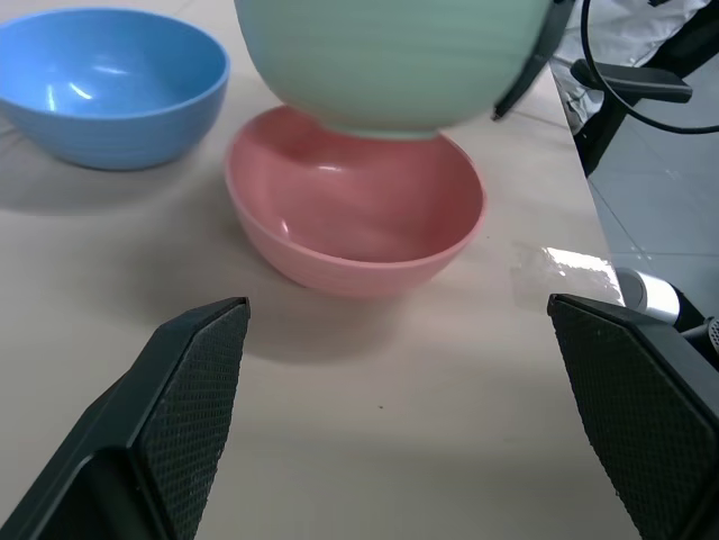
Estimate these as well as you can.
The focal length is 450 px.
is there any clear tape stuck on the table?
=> yes, there is
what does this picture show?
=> a view between two dark gripper fingers of blue, pink and green bowls at a pale table, with the green one held above the pink one.
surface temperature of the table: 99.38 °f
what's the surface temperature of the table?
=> 99.38 °f
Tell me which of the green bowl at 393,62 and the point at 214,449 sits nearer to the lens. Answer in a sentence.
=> The point at 214,449 is nearer the lens.
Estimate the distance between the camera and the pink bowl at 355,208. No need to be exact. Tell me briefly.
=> 0.27 m or so.
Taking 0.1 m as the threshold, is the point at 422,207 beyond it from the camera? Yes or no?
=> Yes
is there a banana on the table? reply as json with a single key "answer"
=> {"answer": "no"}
